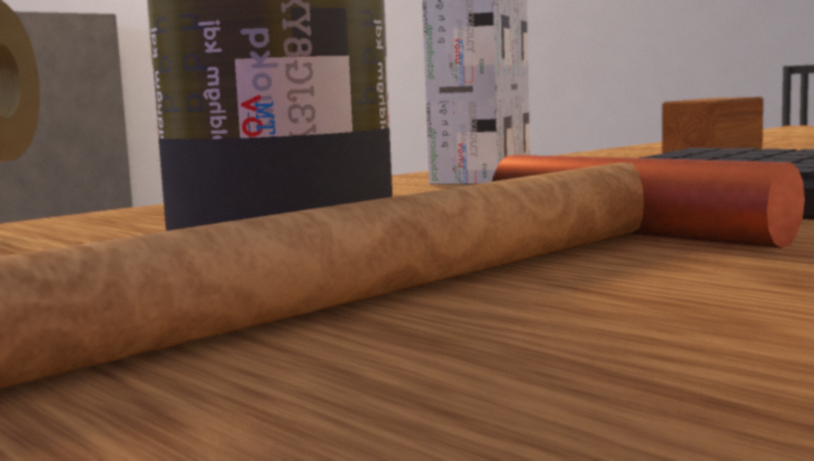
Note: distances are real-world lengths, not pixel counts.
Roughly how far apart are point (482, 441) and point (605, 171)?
181mm

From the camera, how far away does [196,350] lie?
0.20 meters

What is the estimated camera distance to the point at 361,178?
0.33m

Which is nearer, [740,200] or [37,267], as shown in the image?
[37,267]

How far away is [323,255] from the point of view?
0.716 ft

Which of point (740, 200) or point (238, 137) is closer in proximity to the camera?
point (740, 200)

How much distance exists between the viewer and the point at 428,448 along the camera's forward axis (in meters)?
0.14

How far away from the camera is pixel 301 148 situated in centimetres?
31.8

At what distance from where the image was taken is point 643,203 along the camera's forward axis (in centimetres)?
31.3

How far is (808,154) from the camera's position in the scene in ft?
1.40

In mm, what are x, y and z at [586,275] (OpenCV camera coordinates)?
(51, 13, 264)

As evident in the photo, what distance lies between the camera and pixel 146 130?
344.3 cm

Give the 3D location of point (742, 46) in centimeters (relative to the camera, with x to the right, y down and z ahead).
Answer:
(140.2, -76.8, 389.1)

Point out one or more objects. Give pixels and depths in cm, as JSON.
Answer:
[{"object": "hammer", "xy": [364, 252], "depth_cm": 22.7}]

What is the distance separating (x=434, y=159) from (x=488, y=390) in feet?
1.18

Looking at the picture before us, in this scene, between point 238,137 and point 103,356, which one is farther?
point 238,137

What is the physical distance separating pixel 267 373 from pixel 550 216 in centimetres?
12.2

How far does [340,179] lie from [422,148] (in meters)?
3.36
